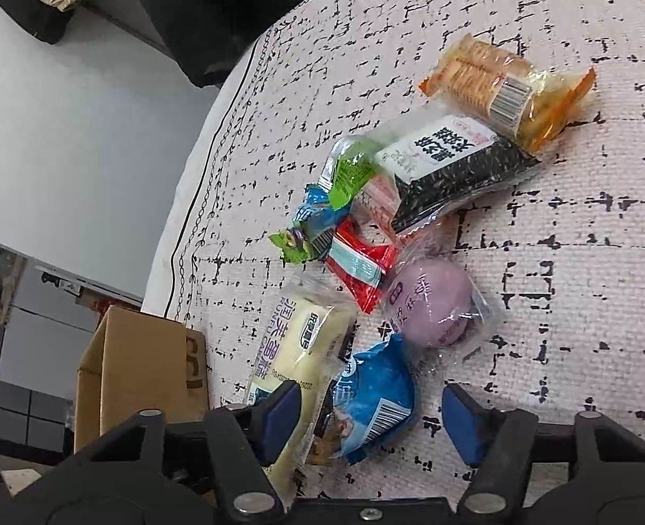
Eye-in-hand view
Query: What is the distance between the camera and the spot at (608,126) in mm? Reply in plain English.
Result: I'd say 127 mm.
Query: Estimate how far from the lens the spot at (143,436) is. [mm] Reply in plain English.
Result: Maybe 80 mm.
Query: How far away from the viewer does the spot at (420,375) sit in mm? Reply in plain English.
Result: Close to 162 mm.
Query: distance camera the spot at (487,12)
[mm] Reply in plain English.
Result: Roughly 211 mm from the viewpoint.
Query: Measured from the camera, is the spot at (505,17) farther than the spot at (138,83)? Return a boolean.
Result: false
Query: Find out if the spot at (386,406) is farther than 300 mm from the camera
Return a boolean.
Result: false
